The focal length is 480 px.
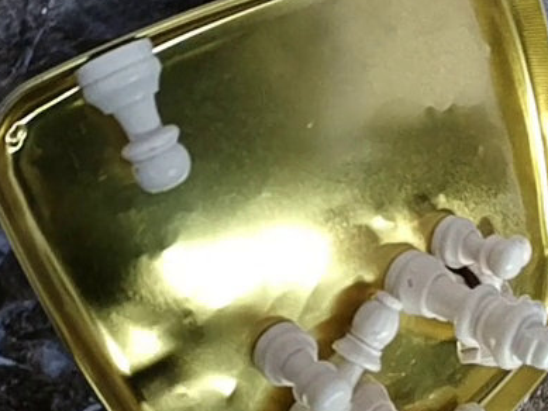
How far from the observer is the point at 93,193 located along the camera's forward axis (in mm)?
94

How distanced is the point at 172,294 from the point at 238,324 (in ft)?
0.07

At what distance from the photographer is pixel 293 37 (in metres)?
0.11

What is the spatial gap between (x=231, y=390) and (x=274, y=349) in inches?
0.63

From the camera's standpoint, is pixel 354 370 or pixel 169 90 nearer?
pixel 169 90

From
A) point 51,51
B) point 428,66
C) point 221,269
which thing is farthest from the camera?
point 428,66

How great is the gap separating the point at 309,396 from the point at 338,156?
59mm

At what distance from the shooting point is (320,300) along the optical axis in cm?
12.8

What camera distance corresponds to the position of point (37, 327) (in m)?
0.09

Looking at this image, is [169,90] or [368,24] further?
[368,24]

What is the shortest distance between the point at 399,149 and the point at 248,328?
0.06 m

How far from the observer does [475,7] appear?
14.2 cm

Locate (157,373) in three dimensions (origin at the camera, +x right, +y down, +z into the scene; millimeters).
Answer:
(-27, 40, 108)

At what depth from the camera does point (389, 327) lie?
126 mm

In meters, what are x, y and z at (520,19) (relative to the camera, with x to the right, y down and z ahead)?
(0.089, -0.064, 0.149)

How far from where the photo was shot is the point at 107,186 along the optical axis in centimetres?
9.5

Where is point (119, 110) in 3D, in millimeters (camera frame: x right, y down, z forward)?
(-27, -17, 82)

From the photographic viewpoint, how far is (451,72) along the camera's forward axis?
140 mm

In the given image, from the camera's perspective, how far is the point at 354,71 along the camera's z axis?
12.1cm

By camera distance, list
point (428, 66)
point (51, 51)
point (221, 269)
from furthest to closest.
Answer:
point (428, 66)
point (221, 269)
point (51, 51)

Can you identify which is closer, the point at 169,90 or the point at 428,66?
the point at 169,90

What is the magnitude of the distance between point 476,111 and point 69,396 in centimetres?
14.4
